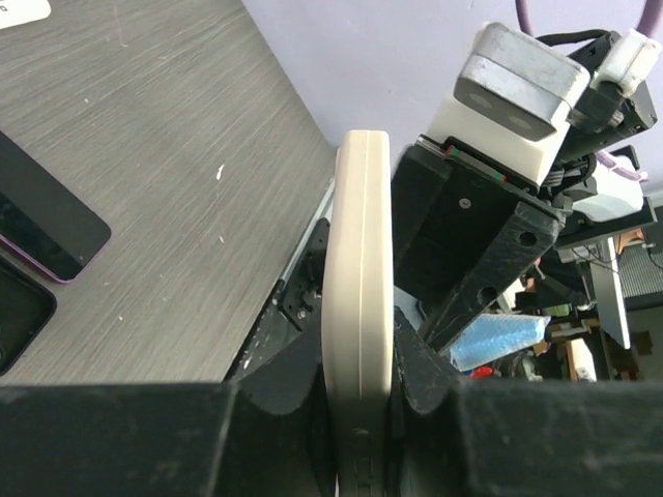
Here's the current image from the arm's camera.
what depth is pixel (164, 108) at
20.7 inches.
Pixel (212, 125) is how far from the camera?
23.0 inches.
More than 6 inches between the camera and pixel (323, 463)? Reply YES or NO.
NO.
Which is nearer to the camera, would you say: pixel (485, 62) or pixel (411, 256)?
Pixel (485, 62).
Can you tell how far pixel (98, 245) is from the camera?
16.2 inches.
Report the depth value at pixel (380, 373).
3.2 inches.
Work out how far pixel (212, 125) is from pixel (485, 62).
19.0 inches.
